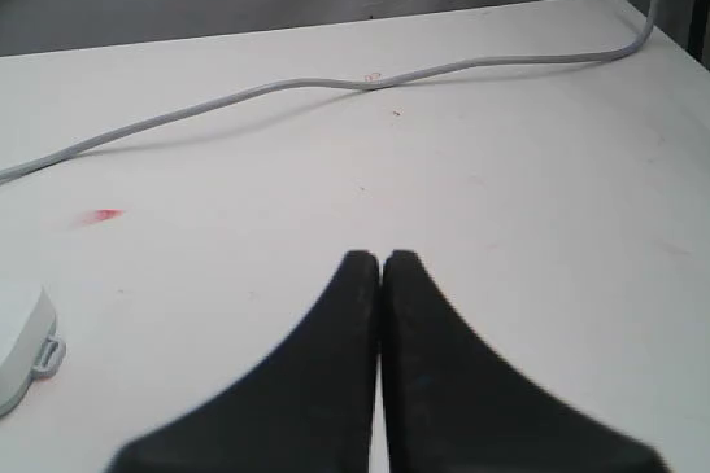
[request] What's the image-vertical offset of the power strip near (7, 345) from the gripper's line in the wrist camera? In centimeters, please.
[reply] Down: 11.7 centimeters.
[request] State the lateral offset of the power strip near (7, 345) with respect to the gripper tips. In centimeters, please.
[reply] Left: 16.9 centimeters.
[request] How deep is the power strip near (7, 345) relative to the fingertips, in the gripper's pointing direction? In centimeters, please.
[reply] 15.0 centimeters.
